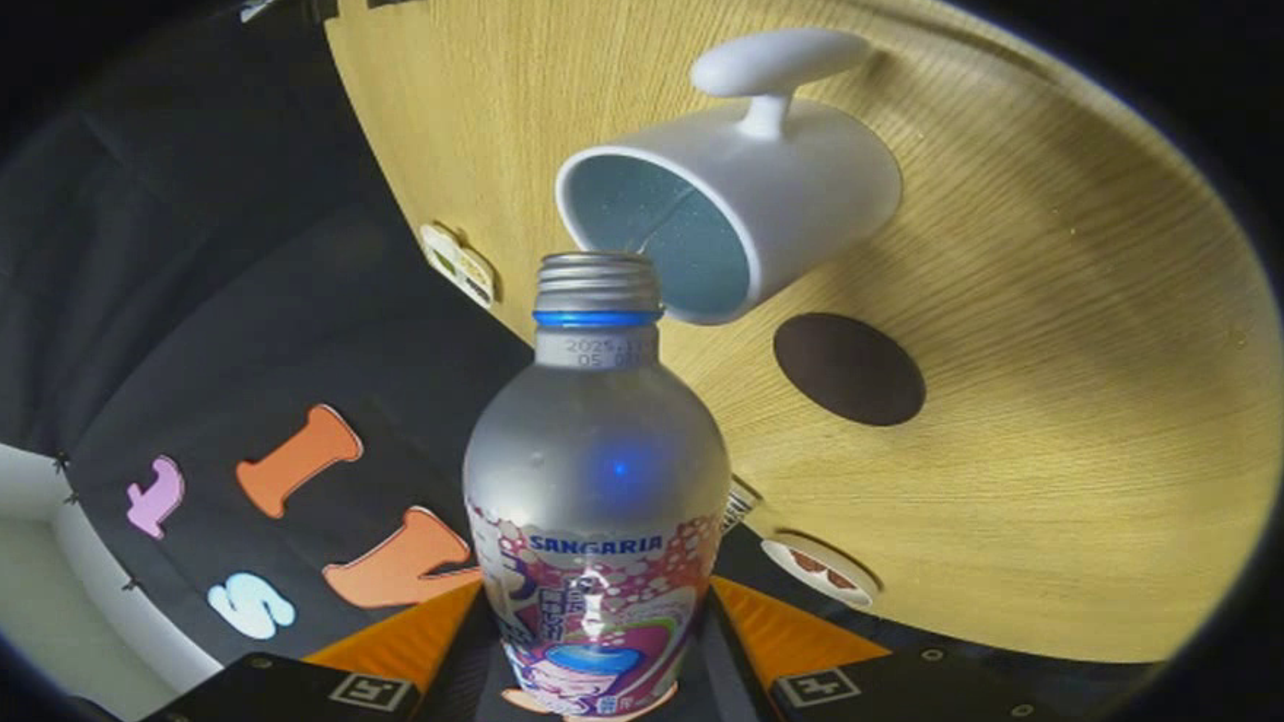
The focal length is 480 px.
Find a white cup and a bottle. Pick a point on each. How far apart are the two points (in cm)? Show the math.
White cup: pixel (752, 206), depth ≈ 9.0 cm
Bottle: pixel (596, 503), depth ≈ 9.3 cm
Difference in the image plane ≈ 8.0 cm
Depth difference = 9.3 - 9.0 = 0.3 cm
Total distance = sqrt(difference in the image plane^2 + depth difference^2) = sqrt(8.0^2 + 0.3^2) = 8.0 cm
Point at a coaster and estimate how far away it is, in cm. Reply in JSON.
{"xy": [848, 368], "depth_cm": 20.5}
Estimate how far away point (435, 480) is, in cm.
72.5
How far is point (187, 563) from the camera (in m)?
0.637
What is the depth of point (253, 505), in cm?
67.1
